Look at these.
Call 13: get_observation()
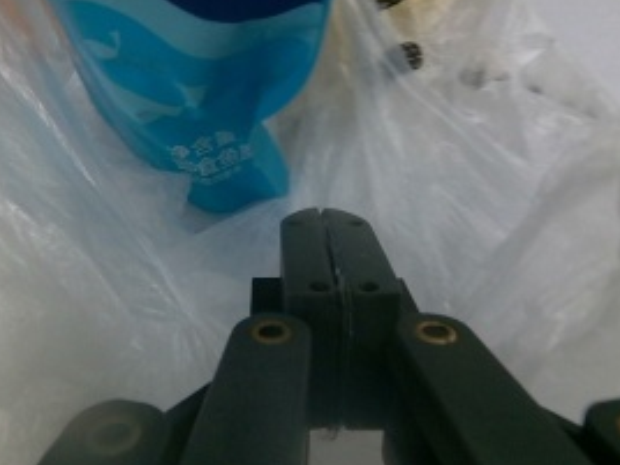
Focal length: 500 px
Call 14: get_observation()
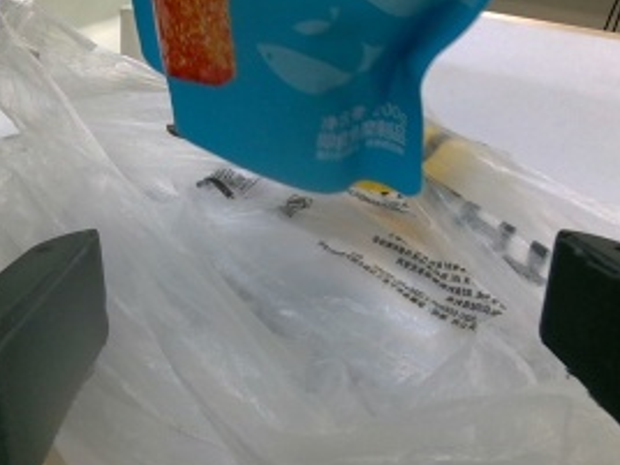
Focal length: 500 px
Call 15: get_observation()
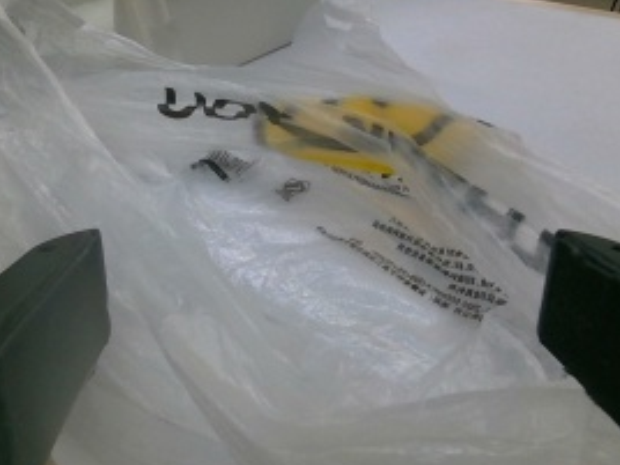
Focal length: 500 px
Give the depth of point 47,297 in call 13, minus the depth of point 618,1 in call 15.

-121.3 centimeters

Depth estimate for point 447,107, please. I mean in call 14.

35.7 centimeters

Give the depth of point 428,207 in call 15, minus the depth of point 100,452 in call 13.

17.9 centimeters

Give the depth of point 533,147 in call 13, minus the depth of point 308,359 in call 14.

-4.1 centimeters

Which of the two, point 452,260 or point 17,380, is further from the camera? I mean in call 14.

point 452,260

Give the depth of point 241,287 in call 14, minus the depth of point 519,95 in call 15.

-10.8 centimeters

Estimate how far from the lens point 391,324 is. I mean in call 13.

7.9 centimeters

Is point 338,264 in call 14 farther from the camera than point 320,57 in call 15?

no

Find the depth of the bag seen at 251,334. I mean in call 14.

20.8 centimeters

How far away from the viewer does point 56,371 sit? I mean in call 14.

7.3 centimeters

